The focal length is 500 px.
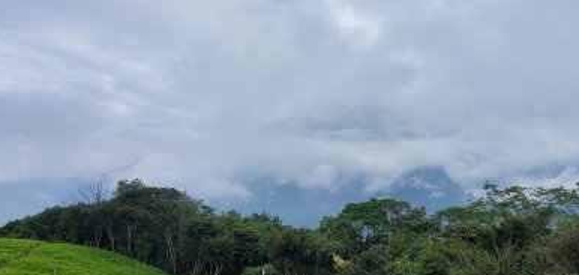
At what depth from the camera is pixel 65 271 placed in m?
40.3

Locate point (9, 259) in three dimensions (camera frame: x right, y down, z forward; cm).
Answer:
(-2258, 999, 4304)

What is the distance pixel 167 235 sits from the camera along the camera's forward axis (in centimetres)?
6287

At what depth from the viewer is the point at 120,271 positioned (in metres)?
47.5

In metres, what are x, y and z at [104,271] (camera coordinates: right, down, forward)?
(-15.93, 11.68, 44.90)

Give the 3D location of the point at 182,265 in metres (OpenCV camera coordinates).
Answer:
(-13.03, 15.78, 62.50)

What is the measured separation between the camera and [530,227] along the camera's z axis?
34.5 metres

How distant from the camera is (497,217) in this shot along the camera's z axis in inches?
1777

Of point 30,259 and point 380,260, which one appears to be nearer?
point 380,260

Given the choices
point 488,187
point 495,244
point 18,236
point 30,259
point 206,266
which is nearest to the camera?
point 495,244

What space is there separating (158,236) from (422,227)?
32824 millimetres

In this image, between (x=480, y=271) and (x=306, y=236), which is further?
(x=306, y=236)

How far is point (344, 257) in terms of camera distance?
142 feet

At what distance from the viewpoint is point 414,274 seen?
33.6 m

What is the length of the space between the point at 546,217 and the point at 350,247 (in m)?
18.0

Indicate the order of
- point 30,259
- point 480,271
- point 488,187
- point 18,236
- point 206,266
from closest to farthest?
point 480,271
point 30,259
point 488,187
point 206,266
point 18,236

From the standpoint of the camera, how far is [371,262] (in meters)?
35.2

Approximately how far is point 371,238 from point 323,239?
11.5 meters

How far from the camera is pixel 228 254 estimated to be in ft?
184

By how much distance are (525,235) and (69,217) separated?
59.1m

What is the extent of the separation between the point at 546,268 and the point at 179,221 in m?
48.0

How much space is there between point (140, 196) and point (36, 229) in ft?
58.6

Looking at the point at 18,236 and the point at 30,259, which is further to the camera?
the point at 18,236
